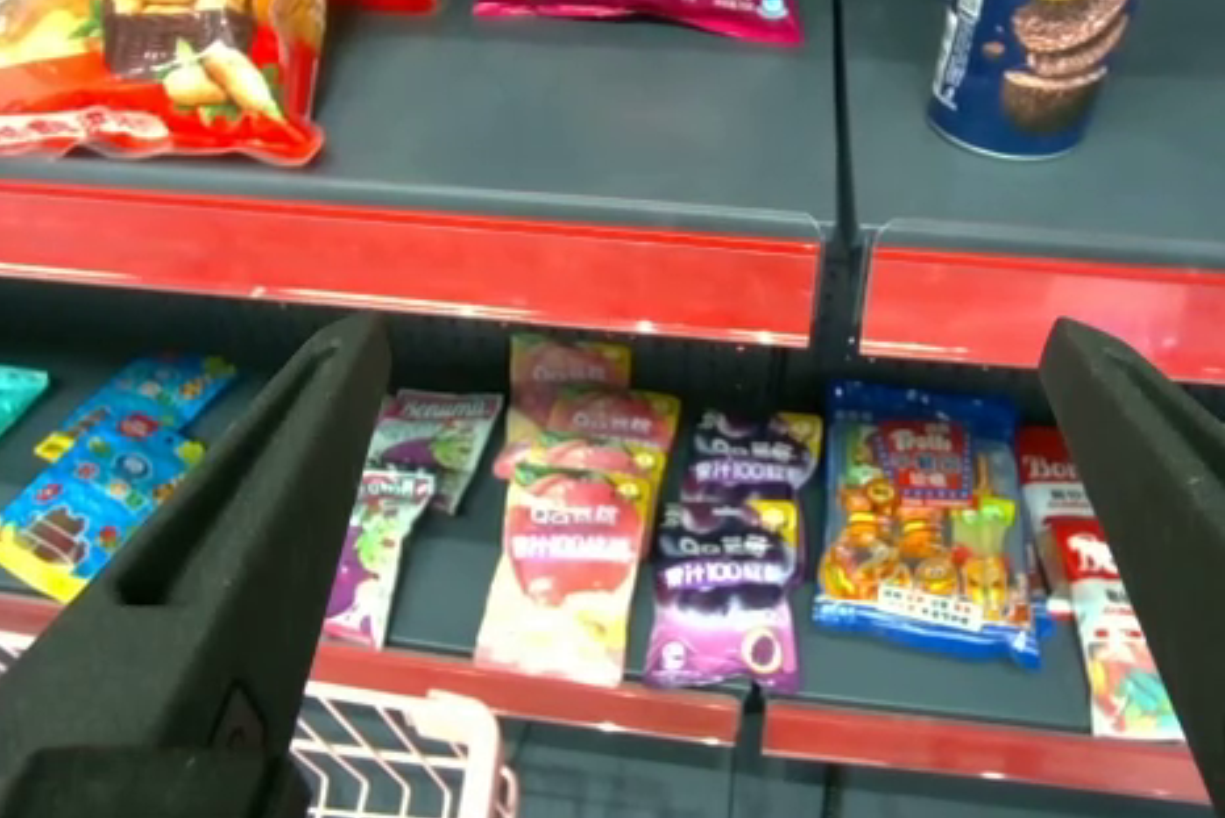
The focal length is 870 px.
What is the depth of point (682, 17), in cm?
44.8
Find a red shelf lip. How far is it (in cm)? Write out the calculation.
Pixel: (690, 285)
Edge pixels: (312, 300), (319, 203)
Size in pixels = √((319 - 312)² + (300 - 203)²) = 97 px
True size ≈ 4.0 cm
Depth = focal length × true size / size in pixels = 870 × 4.0 / 97 = 35.9 cm
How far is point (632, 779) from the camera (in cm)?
70.4
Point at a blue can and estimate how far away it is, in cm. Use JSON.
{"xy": [1034, 30], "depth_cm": 32.8}
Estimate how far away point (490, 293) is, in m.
0.34
